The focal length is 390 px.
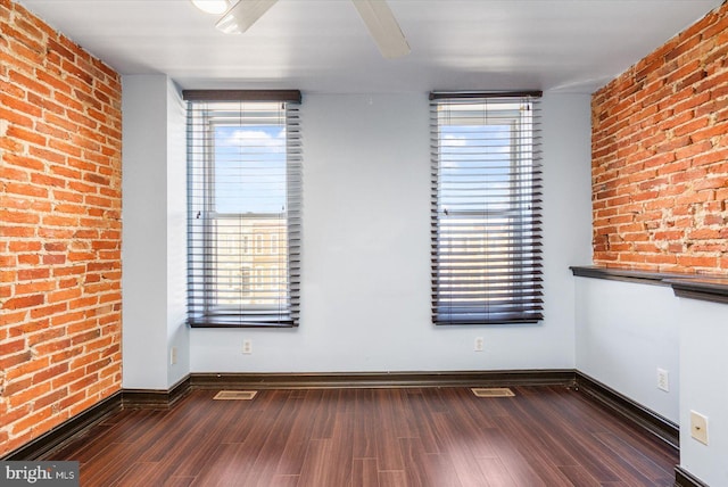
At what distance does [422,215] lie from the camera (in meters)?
3.18

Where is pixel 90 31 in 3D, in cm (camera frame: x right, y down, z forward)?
(-160, -124, 229)

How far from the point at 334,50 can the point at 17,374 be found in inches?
99.6

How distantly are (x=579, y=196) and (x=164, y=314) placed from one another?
337cm

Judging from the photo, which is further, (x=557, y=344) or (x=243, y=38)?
(x=557, y=344)

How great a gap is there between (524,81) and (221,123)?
94.6 inches

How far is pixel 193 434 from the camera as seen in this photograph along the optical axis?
242 cm

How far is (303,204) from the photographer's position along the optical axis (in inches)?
125

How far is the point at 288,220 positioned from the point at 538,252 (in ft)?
6.71

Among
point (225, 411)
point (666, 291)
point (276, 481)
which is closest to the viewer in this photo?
point (276, 481)

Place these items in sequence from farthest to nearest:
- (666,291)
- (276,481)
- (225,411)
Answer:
(225,411), (666,291), (276,481)

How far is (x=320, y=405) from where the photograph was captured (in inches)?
111

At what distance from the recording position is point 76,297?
7.96ft

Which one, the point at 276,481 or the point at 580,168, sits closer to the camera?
the point at 276,481

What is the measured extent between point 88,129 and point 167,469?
213cm

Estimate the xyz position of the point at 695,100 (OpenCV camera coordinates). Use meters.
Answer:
(1.89, -0.81, 2.23)

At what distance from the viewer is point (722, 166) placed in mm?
2076

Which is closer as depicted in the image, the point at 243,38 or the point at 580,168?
the point at 243,38

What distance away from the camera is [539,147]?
3.21 m

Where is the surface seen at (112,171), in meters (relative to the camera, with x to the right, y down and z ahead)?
(-1.78, -0.51, 2.77)

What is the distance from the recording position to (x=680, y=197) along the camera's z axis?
2334 millimetres

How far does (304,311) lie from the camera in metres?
3.17

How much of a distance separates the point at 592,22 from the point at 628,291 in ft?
5.53
